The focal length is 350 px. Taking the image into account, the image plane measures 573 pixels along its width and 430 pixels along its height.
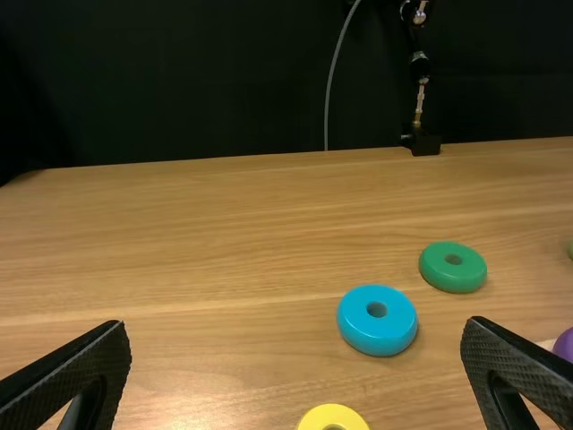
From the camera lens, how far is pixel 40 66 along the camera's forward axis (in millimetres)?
597

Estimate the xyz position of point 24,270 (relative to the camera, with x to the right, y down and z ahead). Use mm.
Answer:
(-273, 59, 357)

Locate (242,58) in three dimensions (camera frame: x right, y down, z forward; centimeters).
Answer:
(-8.4, -27.4, 61.8)

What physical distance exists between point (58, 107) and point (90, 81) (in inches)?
3.26

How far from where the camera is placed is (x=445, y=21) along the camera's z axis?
62.7 centimetres

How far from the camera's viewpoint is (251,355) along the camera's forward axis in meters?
0.26

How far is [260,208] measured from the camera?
45.0 centimetres

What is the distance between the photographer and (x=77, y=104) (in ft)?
2.08

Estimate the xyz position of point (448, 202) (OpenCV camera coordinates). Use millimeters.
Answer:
(204, -13, 447)

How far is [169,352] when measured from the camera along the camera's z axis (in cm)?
26.6

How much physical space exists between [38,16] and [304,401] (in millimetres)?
692

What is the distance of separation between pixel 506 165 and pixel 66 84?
0.75m

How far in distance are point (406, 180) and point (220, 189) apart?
0.27 m

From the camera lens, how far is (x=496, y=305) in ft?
0.97

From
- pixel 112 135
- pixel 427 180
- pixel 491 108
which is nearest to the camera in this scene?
pixel 427 180

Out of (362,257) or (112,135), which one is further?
(112,135)

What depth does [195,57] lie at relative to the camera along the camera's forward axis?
610 mm

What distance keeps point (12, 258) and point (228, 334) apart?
0.899ft

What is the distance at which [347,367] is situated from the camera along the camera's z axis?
250 millimetres

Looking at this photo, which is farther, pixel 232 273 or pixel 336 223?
pixel 336 223

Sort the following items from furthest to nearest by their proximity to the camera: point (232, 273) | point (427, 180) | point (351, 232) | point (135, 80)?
point (135, 80), point (427, 180), point (351, 232), point (232, 273)

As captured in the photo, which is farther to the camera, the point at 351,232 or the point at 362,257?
the point at 351,232

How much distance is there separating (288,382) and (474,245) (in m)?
0.25
